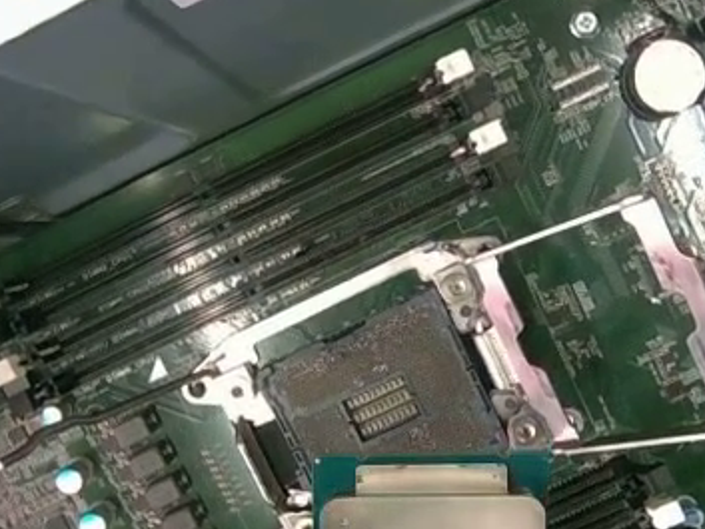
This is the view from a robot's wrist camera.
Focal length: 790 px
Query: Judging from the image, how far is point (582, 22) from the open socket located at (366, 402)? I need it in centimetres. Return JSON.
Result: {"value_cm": 12.6}
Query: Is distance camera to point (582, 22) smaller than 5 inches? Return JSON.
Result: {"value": false}
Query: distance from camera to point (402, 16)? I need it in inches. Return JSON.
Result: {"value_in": 8.0}
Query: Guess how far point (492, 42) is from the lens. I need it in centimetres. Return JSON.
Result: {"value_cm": 22.5}
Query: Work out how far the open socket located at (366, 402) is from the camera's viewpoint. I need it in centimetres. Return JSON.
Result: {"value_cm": 23.3}
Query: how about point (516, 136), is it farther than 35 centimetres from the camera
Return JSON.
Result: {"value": false}
